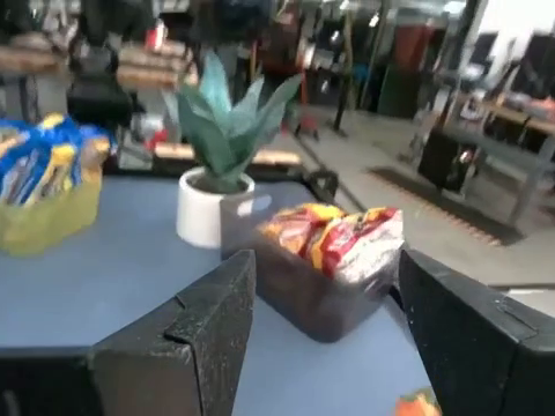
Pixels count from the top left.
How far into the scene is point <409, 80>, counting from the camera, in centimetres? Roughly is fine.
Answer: Point <409, 80> sits about 498 centimetres away.
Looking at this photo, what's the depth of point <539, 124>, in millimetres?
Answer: It's 2634 millimetres away.
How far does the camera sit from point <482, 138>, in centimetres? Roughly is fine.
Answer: 334 centimetres from the camera.
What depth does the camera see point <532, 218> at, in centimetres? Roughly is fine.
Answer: Point <532, 218> sits about 312 centimetres away.
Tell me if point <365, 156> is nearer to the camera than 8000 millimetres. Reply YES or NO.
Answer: YES
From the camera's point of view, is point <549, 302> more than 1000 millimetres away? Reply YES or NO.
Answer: YES
